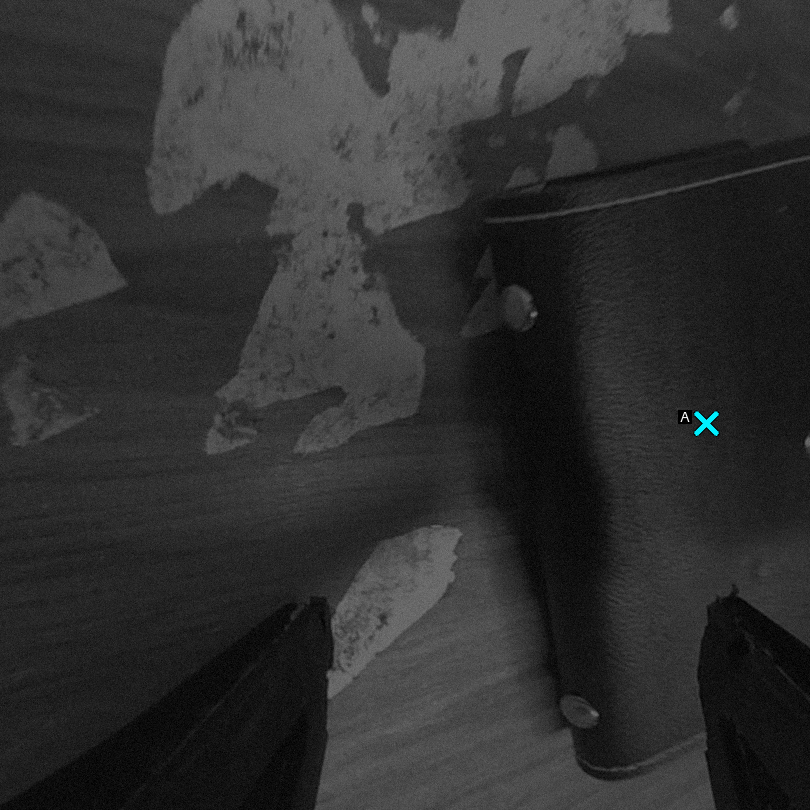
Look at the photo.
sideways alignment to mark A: Right: 0.030 metres
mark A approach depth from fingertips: 0.025 metres
